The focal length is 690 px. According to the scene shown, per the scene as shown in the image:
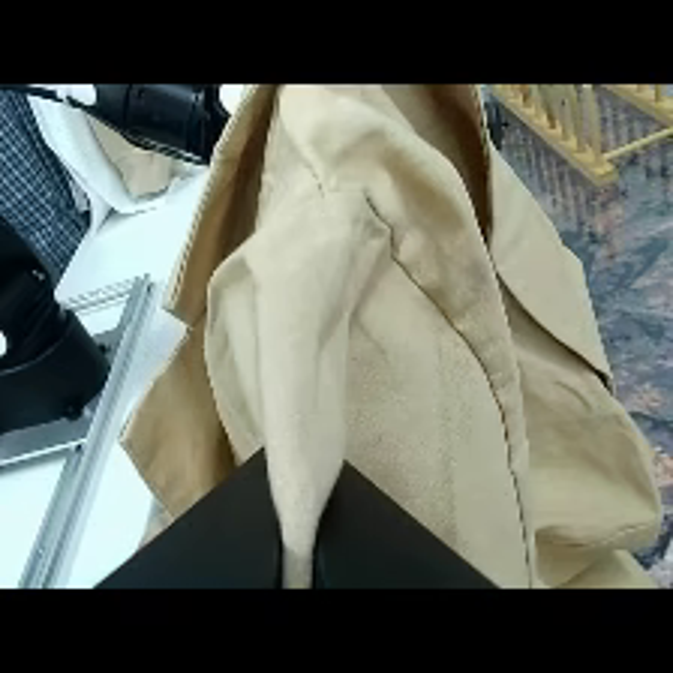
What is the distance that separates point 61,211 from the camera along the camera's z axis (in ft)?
4.029

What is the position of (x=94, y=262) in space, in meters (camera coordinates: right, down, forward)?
(-0.314, -0.176, 1.095)

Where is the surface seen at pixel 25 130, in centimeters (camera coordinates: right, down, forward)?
(-44.5, -40.6, 115.4)

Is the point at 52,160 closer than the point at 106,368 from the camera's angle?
No

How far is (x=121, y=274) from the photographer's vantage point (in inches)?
40.14

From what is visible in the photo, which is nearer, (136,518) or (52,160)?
(136,518)

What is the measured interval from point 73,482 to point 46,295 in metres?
0.193

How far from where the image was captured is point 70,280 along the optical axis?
1.075 m

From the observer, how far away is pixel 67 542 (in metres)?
0.605

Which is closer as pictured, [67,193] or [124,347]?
[124,347]

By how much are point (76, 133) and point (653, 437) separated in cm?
98.7

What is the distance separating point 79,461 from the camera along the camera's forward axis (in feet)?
2.243

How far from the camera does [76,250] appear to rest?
1.193m

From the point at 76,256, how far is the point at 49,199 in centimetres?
14.1

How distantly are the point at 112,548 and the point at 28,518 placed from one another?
0.386 ft

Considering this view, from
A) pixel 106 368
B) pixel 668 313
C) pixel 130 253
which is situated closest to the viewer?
pixel 668 313

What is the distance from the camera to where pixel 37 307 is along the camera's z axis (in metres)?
0.695

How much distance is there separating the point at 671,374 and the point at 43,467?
57.5 centimetres

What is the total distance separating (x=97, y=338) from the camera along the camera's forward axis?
858mm

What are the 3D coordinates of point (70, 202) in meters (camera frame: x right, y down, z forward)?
(-0.398, -0.307, 1.241)

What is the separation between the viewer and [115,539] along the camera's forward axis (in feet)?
1.935

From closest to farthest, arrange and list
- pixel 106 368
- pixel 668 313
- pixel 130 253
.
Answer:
pixel 668 313 → pixel 106 368 → pixel 130 253

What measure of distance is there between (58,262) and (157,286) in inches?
14.34
